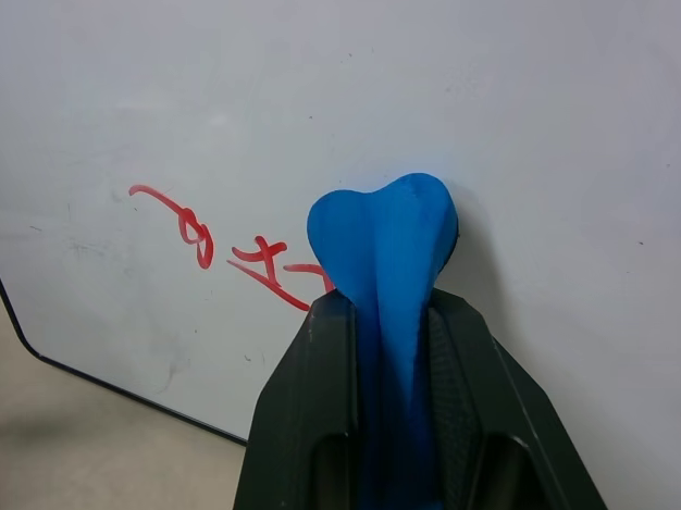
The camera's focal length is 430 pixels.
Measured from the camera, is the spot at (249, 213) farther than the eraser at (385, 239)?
yes

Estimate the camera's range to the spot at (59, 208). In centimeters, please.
15.7

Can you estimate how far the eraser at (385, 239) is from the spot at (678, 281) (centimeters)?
6.1

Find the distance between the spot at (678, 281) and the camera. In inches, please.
3.5

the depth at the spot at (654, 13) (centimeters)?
7.5

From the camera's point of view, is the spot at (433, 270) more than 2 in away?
yes

